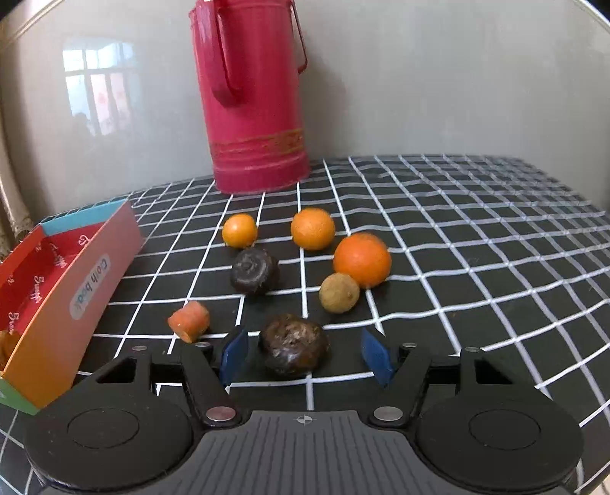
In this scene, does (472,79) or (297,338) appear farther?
(472,79)

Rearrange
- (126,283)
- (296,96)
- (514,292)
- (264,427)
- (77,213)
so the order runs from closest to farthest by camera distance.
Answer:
1. (264,427)
2. (514,292)
3. (126,283)
4. (77,213)
5. (296,96)

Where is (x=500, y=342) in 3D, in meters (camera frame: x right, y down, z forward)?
(0.129, 0.052, 0.151)

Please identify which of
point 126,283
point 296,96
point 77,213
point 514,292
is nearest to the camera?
point 514,292

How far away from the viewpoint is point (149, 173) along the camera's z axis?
0.493m

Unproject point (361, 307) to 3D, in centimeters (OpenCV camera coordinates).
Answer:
(4.0, 3.0, 19.4)

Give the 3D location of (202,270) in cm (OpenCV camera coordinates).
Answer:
(-9.2, 0.7, 24.7)

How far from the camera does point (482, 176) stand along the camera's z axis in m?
0.392

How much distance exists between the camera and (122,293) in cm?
23.0

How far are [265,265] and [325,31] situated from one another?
443 millimetres

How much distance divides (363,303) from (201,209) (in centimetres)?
26.2

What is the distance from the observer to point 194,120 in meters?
0.448

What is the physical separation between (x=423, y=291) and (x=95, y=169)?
25.55 inches

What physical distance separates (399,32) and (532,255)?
17.39 inches

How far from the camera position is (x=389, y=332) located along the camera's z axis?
0.565ft

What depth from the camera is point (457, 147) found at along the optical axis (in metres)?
0.493

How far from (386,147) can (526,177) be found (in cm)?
28.6

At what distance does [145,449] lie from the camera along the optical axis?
4.0 cm

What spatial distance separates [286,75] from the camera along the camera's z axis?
0.319 metres

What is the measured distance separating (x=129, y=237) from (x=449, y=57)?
0.611 meters

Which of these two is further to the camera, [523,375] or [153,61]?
[153,61]

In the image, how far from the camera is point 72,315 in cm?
16.1

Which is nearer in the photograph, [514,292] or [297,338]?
[297,338]
